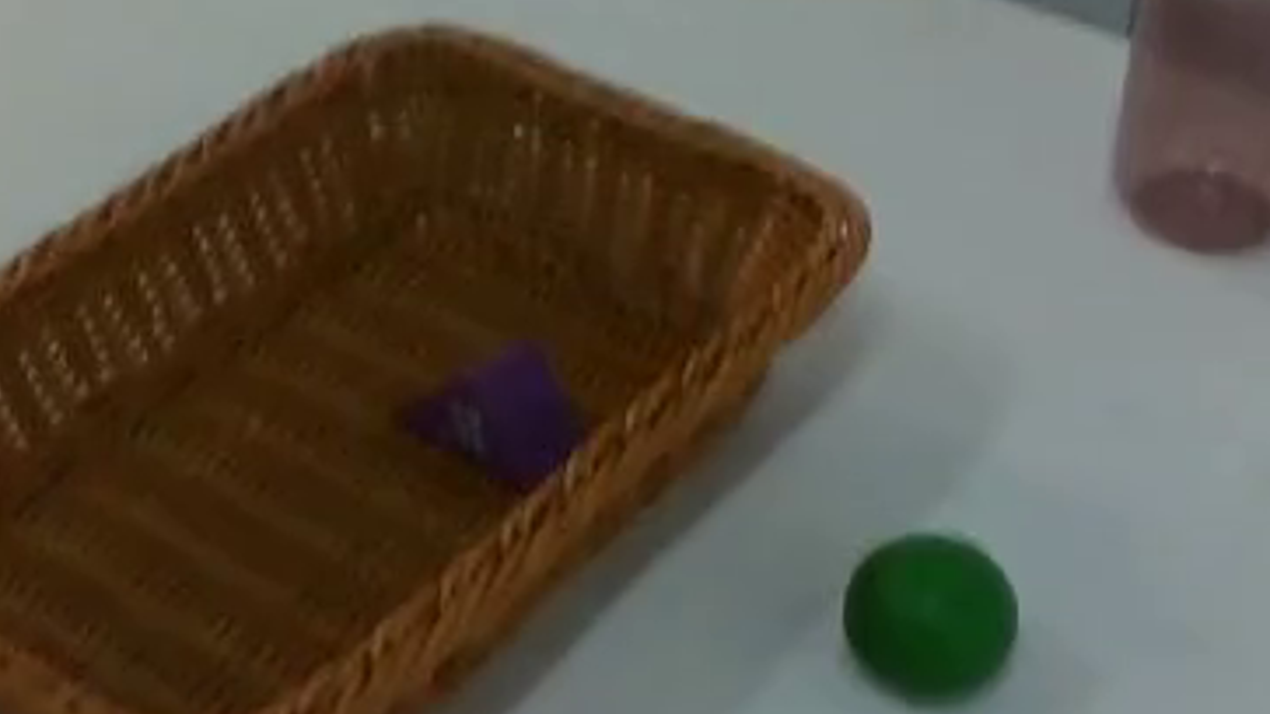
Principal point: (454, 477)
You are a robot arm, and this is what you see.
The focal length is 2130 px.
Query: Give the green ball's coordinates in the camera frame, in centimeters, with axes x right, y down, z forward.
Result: (12.1, 2.9, 54.3)
